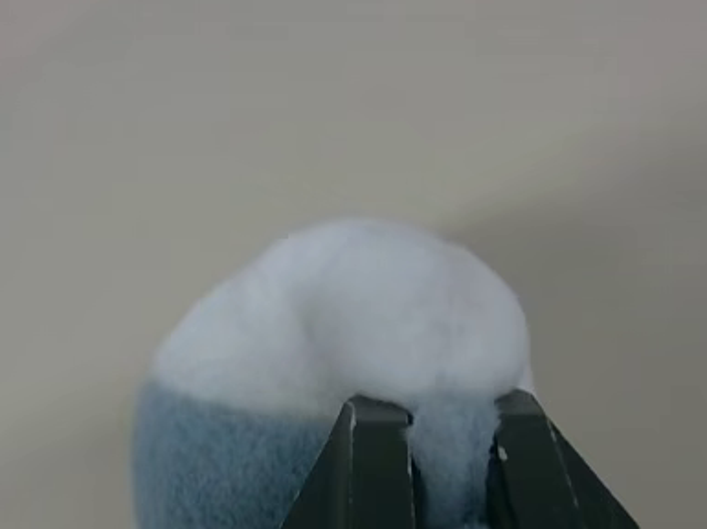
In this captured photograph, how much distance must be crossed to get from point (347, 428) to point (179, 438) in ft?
0.109

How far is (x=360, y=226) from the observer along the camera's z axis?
10.2 cm

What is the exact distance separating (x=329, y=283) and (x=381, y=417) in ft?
0.071

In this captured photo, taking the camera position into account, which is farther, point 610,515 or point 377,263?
point 377,263

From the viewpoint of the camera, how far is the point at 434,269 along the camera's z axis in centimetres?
9.2

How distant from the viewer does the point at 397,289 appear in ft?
0.299

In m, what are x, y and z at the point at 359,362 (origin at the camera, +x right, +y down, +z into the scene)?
(0.001, 0.012, 0.088)

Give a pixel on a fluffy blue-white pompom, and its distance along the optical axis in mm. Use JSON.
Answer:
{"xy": [313, 384], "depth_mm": 93}

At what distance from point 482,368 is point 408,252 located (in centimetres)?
1.9

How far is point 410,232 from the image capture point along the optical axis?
0.328ft

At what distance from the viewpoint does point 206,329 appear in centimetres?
10.5

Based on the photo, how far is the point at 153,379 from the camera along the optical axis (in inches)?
4.31

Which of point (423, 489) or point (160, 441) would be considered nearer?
point (423, 489)

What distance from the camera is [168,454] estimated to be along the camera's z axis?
102 mm

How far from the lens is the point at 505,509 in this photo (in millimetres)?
70

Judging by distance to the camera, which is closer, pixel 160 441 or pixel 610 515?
pixel 610 515

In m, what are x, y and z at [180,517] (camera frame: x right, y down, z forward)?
(-0.024, 0.036, 0.099)
